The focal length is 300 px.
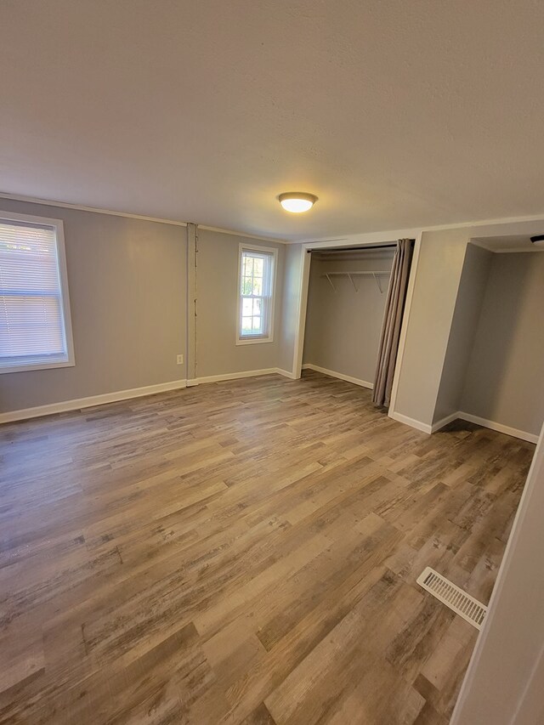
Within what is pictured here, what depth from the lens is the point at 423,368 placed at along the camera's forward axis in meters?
3.42

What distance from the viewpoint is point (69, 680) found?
45.6 inches

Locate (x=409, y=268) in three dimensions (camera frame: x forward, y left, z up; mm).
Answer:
(3541, -1635, 1124)

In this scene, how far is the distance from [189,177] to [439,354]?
2962mm

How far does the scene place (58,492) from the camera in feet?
7.14

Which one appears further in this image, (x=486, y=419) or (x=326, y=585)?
(x=486, y=419)

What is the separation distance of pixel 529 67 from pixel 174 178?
204cm

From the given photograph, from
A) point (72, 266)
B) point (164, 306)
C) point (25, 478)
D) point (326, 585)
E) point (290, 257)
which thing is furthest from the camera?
point (290, 257)

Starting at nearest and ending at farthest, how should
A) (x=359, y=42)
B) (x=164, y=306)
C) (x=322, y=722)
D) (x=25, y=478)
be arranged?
(x=359, y=42), (x=322, y=722), (x=25, y=478), (x=164, y=306)

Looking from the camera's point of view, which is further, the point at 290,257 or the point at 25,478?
the point at 290,257

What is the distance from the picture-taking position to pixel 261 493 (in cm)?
227

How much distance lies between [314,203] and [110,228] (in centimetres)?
242

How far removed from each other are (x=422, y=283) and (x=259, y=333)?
8.92 feet

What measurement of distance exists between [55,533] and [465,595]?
2.39 meters

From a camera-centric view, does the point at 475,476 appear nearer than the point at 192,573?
No

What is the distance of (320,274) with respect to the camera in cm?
555

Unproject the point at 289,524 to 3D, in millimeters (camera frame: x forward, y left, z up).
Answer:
(1983, -116, -1083)

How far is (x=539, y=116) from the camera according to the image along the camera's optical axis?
3.90 feet

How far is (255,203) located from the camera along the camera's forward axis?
109 inches

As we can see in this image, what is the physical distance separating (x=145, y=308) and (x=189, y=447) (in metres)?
2.05

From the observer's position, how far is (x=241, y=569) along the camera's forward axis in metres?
1.66

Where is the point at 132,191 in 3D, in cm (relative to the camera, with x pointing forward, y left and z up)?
(262, 123, 151)

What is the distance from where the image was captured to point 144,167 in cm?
202
